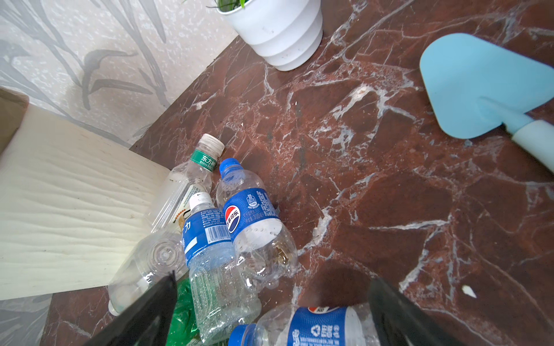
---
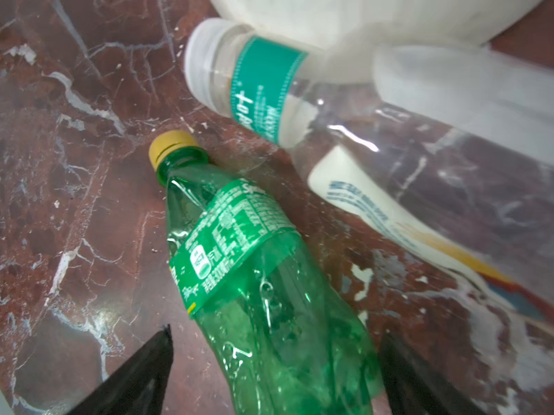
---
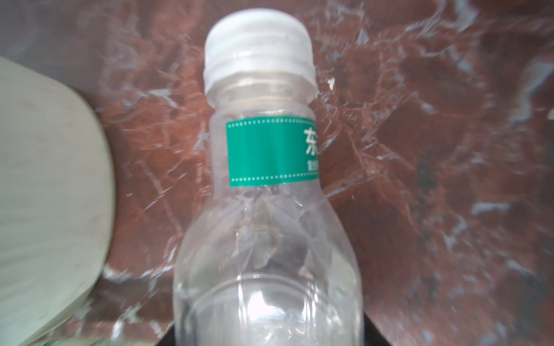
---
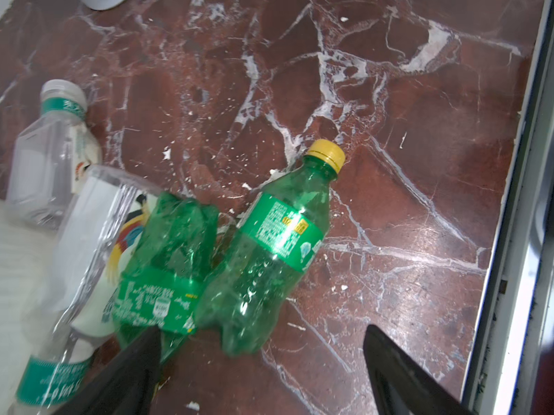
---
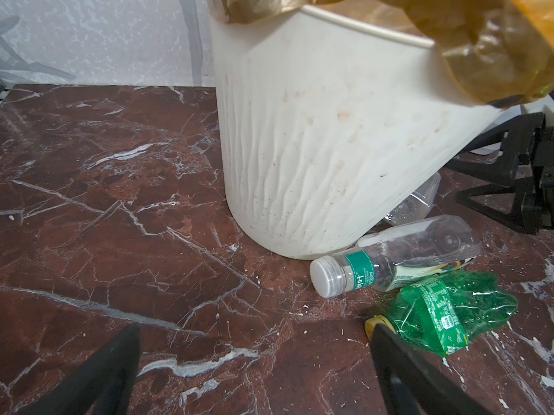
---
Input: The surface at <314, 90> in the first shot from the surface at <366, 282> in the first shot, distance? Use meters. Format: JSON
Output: {"result_m": 0.226}
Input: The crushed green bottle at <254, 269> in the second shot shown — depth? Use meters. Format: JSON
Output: {"result_m": 0.093}
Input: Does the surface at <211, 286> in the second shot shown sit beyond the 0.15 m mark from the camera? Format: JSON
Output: {"result": false}
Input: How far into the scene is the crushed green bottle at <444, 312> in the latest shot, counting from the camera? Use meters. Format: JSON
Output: {"result_m": 0.263}
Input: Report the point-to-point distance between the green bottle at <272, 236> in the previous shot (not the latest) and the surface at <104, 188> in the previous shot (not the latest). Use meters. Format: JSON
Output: {"result_m": 0.150}
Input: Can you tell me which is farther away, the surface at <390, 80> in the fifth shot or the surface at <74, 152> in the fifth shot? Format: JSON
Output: {"result": "surface at <74, 152> in the fifth shot"}
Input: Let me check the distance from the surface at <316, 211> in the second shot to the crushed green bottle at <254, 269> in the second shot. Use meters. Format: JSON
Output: {"result_m": 0.055}
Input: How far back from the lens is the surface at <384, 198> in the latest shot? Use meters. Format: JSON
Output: {"result_m": 0.201}
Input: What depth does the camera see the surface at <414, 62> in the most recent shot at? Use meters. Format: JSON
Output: {"result_m": 0.109}
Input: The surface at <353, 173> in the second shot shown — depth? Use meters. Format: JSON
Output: {"result_m": 0.085}
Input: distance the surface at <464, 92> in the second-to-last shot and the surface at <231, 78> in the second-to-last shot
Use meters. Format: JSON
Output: {"result_m": 0.233}
